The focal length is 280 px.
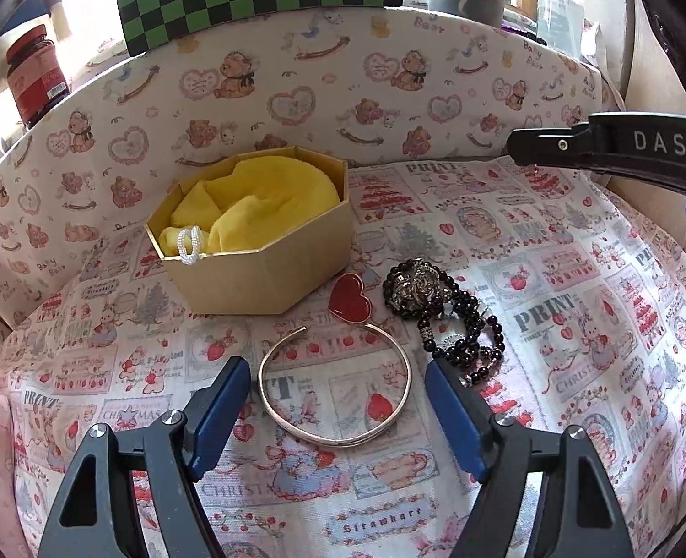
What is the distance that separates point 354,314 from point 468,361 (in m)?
0.06

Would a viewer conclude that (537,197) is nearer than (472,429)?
No

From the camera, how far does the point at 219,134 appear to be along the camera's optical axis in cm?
18.0

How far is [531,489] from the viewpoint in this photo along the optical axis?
78 millimetres

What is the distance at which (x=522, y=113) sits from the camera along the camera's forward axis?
22.0cm

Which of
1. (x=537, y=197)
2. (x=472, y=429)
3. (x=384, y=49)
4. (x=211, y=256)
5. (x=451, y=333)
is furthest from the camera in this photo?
(x=537, y=197)

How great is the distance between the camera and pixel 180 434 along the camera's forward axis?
0.193 ft

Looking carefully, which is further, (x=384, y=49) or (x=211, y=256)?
(x=384, y=49)

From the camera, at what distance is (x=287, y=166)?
0.18 metres

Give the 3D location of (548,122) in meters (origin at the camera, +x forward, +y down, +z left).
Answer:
(0.232, -0.191, -0.250)

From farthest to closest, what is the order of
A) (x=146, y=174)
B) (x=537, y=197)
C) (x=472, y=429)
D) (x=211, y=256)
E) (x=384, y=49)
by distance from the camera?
1. (x=537, y=197)
2. (x=146, y=174)
3. (x=384, y=49)
4. (x=211, y=256)
5. (x=472, y=429)

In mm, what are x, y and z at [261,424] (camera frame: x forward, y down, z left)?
(104, 62, 35)

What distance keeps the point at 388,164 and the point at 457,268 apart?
12.9cm

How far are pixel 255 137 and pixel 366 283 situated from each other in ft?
0.47

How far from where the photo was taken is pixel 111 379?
0.12 metres

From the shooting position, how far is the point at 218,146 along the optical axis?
18.6 cm

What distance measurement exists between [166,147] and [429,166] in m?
0.23

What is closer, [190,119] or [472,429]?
[472,429]

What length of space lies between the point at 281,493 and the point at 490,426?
82mm

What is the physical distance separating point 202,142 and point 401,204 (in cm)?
16.0

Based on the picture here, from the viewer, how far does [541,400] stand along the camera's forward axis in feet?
0.34

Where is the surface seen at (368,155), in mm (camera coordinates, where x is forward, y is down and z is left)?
(234, -111, -23)

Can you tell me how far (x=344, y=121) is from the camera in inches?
7.99
